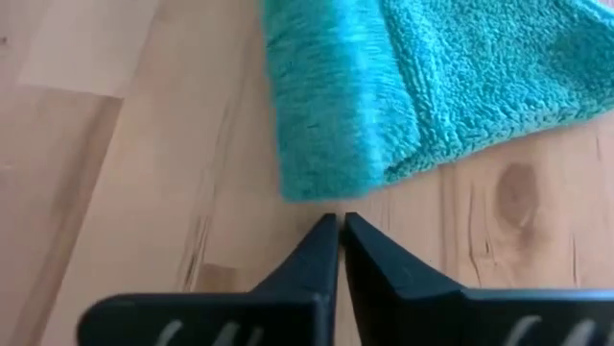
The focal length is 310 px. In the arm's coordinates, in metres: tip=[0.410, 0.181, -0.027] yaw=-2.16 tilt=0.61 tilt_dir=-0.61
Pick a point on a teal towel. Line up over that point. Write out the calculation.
Teal towel: at (414, 81)
Going straight down, the gripper lands at: (337, 227)
Gap right in the image: about 0.028 m
Gap up in the image: about 0.051 m
Image right, in the arm's axes = (cos(yaw), sin(yaw)) = (cos(-2.16), sin(-2.16)) = (-0.556, -0.831)
Image up, in the arm's axes = (-sin(yaw), cos(yaw)) = (0.831, -0.556)
Move = gap right * image right + gap up * image up = 0.028 * (-0.556, -0.831) + 0.051 * (0.831, -0.556) = (0.027, -0.052) m
New position = tip + move = (0.410, 0.181) + (0.027, -0.052) = (0.437, 0.129) m
Distance to move = sqrt(0.027^2 + (-0.052)^2) = 0.059 m
Lined up to begin with (within 0.02 m)? 0.059 >= 0.02, so no
